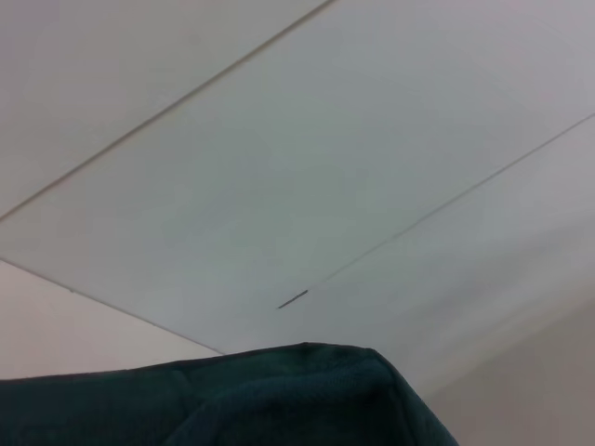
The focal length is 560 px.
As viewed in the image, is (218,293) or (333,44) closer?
(333,44)

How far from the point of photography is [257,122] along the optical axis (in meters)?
0.42

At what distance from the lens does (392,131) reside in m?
0.50

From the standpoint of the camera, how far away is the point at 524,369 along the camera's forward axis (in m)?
1.55

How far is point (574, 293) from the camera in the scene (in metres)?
1.31

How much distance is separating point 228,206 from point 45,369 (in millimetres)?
186

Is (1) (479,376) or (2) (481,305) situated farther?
(1) (479,376)

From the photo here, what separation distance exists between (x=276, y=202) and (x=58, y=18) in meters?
0.25

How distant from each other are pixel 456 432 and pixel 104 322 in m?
1.30

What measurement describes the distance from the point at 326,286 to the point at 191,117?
1.201 feet

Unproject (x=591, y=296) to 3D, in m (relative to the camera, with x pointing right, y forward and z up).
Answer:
(0.758, 1.445, -0.180)

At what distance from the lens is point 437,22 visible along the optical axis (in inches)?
16.26

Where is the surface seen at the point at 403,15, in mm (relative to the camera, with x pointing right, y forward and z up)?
(77, 393, 145)

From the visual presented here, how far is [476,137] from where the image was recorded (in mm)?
565

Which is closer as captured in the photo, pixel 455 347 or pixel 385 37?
pixel 385 37

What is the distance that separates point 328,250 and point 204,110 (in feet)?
0.92

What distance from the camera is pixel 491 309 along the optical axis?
1.12 meters

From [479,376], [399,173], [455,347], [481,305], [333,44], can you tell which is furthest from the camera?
[479,376]

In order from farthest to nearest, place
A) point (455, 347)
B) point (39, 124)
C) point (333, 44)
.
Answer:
point (455, 347) → point (333, 44) → point (39, 124)

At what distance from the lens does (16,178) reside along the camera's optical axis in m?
0.37

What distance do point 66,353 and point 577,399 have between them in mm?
1440

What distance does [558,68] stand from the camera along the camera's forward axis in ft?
1.75

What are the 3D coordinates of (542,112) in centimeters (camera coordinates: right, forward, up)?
(25.6, 58.5, 11.6)
